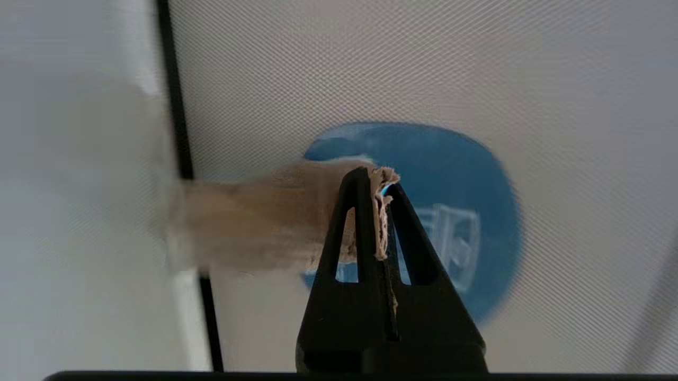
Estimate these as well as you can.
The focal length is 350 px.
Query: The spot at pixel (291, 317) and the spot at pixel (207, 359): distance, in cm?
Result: ~4.6 centimeters.
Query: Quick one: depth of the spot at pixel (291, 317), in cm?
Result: ~17.0 centimeters.
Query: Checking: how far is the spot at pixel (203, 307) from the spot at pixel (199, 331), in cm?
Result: ~1.2 centimeters.
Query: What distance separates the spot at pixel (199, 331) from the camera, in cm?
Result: ~15.9 centimeters.
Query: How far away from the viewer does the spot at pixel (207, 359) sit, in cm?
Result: ~16.6 centimeters.
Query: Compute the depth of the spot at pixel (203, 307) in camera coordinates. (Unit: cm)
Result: ~15.9 centimeters.
